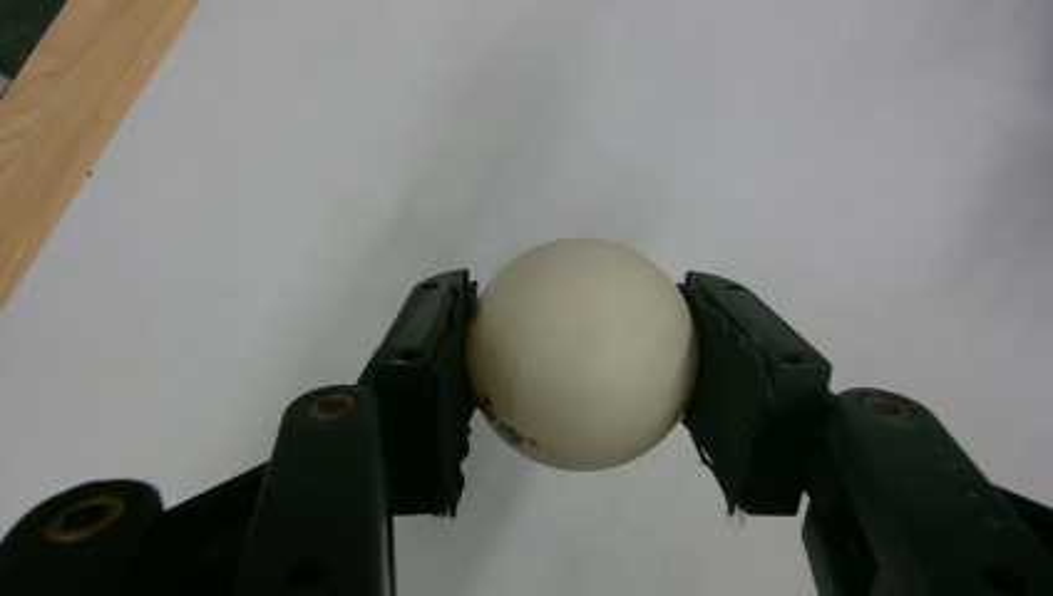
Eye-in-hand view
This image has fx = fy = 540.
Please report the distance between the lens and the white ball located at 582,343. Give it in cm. It's about 7.2cm away.
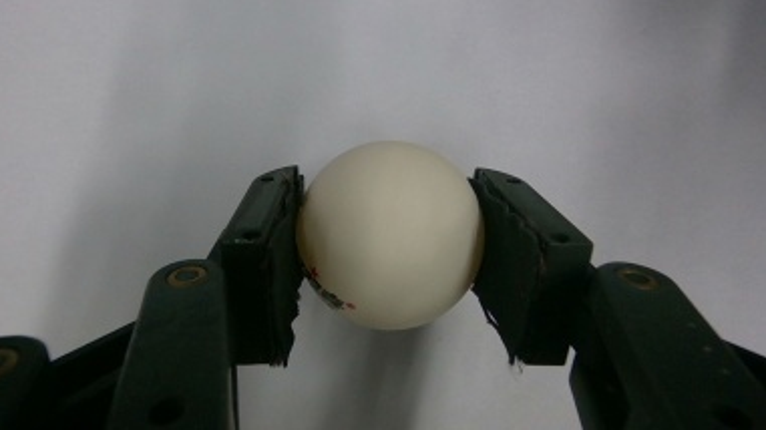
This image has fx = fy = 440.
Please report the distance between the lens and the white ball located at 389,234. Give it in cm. It's about 6.8cm away.
